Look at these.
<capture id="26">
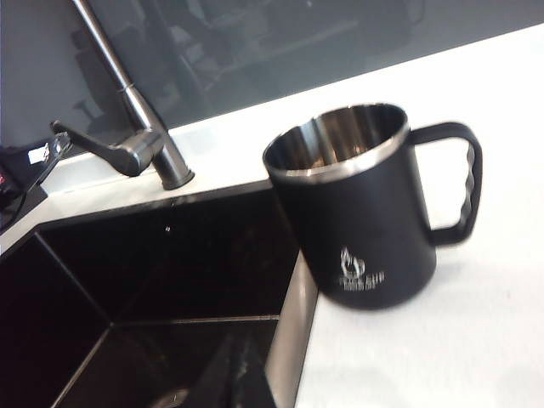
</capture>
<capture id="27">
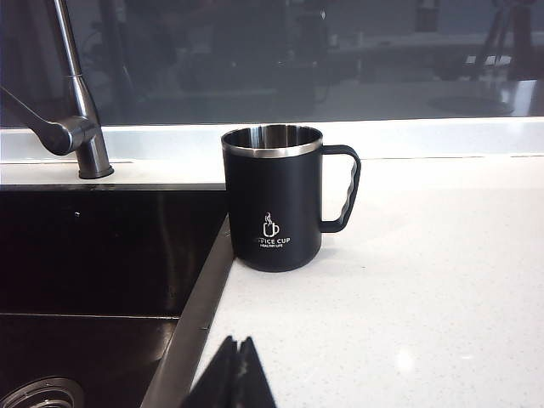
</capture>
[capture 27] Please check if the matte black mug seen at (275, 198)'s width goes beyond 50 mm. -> yes
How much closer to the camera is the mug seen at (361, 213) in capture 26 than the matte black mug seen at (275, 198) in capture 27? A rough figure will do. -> 100 mm
